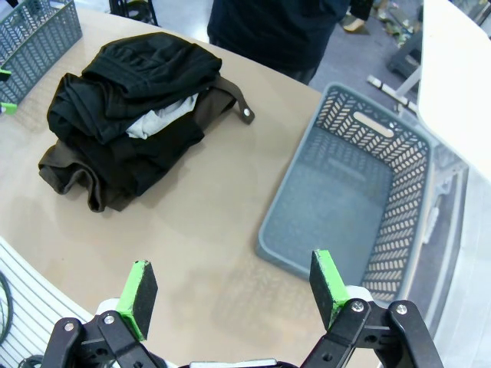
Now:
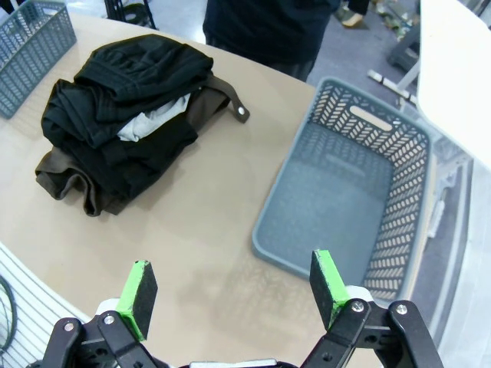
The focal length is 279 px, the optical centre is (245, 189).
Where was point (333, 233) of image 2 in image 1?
[333, 235]
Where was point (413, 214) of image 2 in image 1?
[412, 219]
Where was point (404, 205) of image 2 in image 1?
[403, 211]
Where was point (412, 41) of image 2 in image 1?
[412, 47]
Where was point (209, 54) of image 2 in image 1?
[218, 55]
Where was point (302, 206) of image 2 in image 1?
[304, 208]
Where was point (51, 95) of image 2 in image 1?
[58, 88]
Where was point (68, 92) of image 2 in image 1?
[76, 86]
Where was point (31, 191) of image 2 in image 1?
[34, 185]
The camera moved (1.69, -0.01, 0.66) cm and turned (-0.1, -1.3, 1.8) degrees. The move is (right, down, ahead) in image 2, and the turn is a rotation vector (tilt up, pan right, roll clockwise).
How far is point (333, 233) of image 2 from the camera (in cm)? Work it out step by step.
Same point in image 1: (333, 235)
Lens distortion: small
With the camera's turn undone = (333, 235) rotated by (0.1, 1.3, -1.8) degrees = (341, 232)
Shift in x = 341 − 333 = 8 px, too small to triangulate
Depth by eye ≈ 45.9 cm
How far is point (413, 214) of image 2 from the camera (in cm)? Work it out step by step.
Same point in image 1: (412, 219)
Lens distortion: too large to triangulate
Depth by eye ≈ 37.3 cm
